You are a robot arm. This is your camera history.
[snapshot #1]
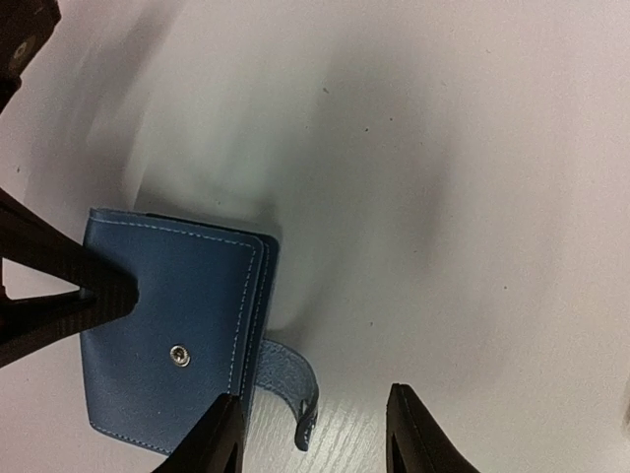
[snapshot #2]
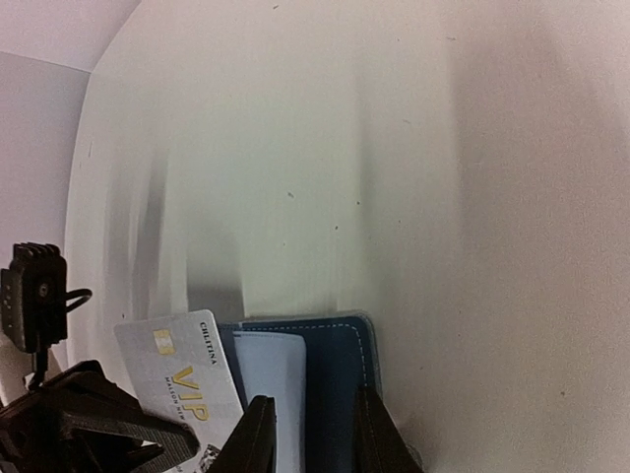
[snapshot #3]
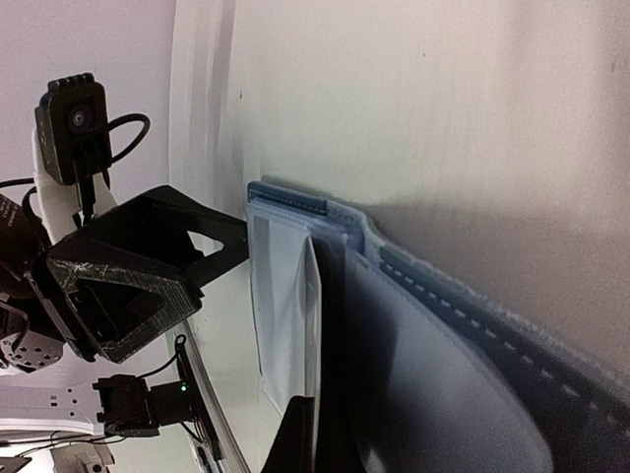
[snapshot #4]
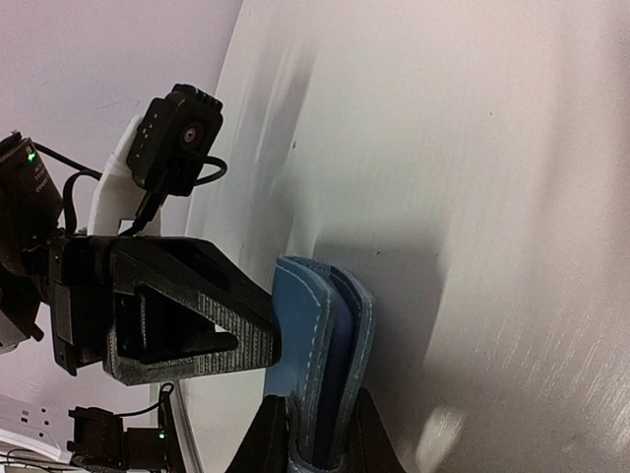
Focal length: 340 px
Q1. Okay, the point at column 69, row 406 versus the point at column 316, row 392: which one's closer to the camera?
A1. point at column 316, row 392

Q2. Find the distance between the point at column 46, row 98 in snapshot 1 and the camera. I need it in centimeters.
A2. 16.4

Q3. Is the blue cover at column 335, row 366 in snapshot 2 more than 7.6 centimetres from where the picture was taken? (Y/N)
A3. Y.

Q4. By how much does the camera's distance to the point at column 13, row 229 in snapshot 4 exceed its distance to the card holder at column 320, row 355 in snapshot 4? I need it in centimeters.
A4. 5.9

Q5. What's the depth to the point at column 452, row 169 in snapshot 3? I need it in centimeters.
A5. 5.9

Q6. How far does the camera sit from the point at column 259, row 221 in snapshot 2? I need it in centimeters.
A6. 13.5

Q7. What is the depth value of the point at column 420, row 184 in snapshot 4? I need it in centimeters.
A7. 9.6

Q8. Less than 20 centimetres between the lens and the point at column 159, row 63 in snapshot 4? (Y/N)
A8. N.

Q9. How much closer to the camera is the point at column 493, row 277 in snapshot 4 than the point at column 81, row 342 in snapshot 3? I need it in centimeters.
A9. 7.6

